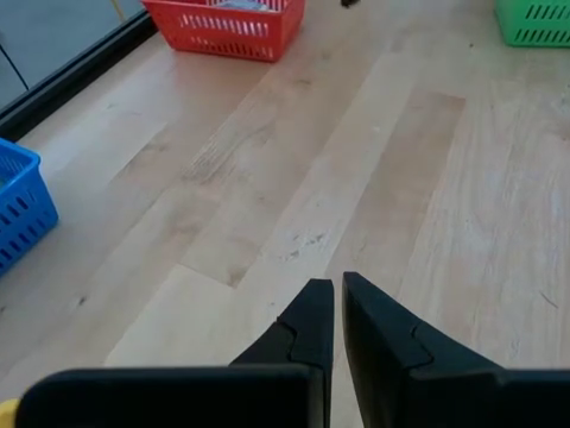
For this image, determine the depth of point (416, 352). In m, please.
0.062
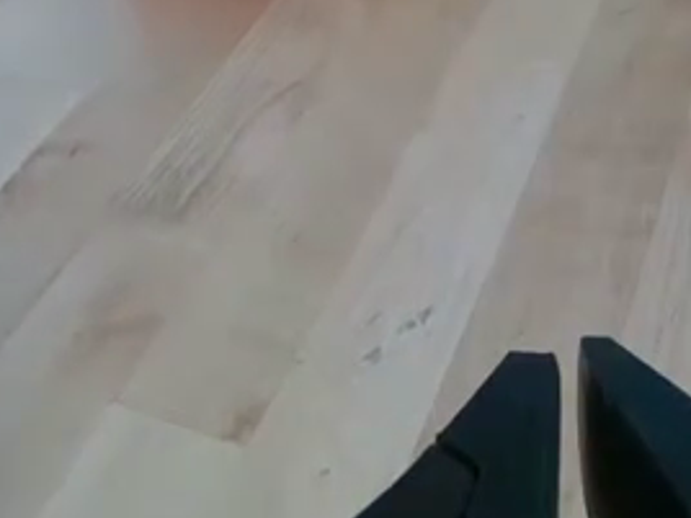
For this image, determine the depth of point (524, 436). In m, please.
0.076
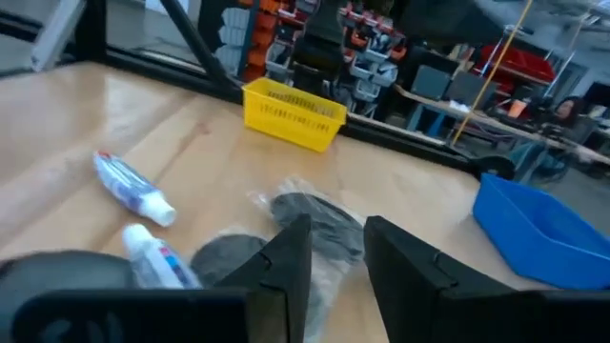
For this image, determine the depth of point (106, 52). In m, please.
0.508
